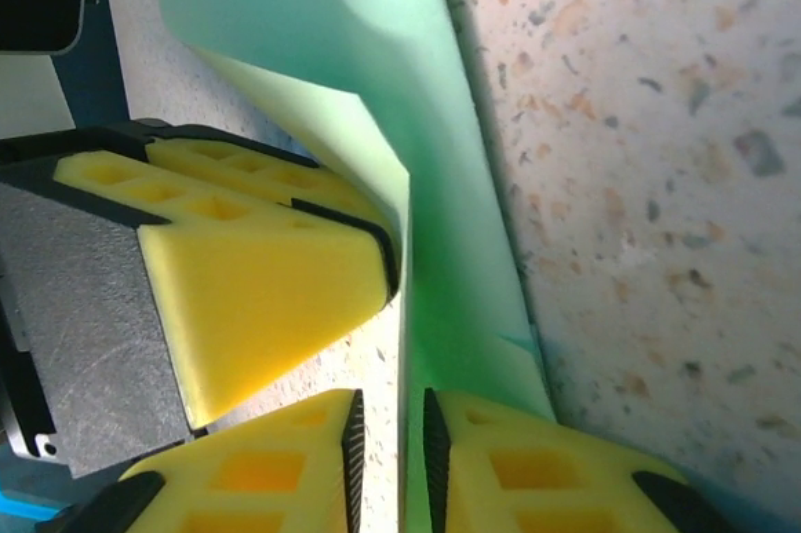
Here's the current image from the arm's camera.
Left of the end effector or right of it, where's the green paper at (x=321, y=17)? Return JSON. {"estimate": "left"}
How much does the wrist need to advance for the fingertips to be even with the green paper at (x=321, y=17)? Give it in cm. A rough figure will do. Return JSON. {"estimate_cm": 5}
